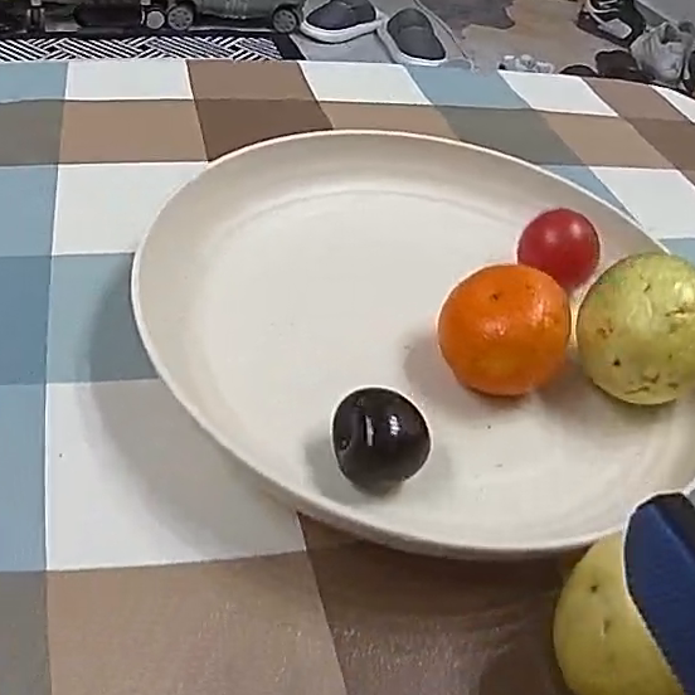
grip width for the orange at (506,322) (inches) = 1.5
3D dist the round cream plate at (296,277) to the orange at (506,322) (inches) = 3.2
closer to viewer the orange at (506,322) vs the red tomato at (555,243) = orange
